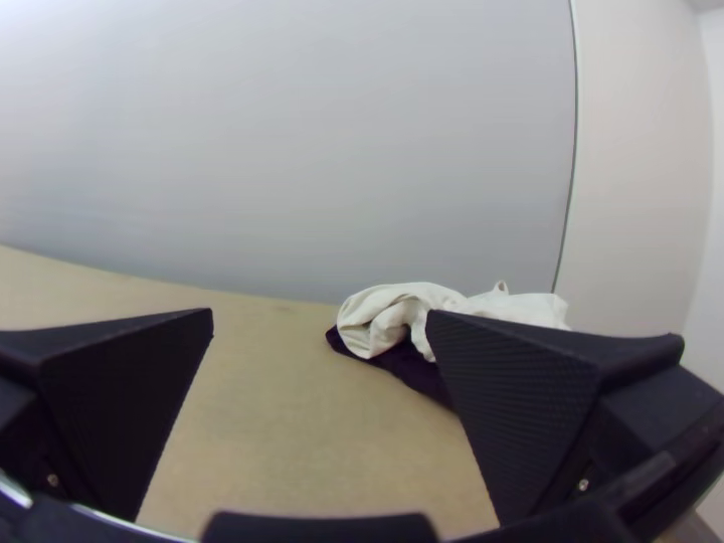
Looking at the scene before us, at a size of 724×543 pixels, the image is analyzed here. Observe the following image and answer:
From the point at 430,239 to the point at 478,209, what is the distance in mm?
115

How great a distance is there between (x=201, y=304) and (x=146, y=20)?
1.787 feet

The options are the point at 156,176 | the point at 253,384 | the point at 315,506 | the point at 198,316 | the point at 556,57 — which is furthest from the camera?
the point at 556,57

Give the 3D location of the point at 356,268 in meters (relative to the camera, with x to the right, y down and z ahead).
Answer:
(-0.010, -0.005, 0.633)

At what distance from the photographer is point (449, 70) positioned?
558mm

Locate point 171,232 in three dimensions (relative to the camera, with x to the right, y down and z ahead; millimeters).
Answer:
(-342, -64, 554)

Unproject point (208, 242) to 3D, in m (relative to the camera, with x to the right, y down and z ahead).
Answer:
(-0.272, -0.047, 0.571)

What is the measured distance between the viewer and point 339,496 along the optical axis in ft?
0.696

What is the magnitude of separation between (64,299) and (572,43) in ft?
3.736

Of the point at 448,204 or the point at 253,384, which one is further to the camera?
the point at 448,204

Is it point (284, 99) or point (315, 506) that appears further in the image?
point (284, 99)

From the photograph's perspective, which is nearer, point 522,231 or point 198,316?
point 198,316

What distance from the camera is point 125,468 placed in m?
0.054

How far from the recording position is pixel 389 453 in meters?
0.266

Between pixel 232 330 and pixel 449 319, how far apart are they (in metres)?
0.391

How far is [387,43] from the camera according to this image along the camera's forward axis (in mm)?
525

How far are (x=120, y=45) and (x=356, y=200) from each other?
0.560 meters

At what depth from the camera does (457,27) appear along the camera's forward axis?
1.747 ft

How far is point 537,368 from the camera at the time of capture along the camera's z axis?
0.198 ft

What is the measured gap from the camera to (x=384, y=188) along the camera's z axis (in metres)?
0.602

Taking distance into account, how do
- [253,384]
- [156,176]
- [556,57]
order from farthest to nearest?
[556,57]
[156,176]
[253,384]

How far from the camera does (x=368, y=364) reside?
0.408 m

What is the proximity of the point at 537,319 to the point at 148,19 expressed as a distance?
0.770m
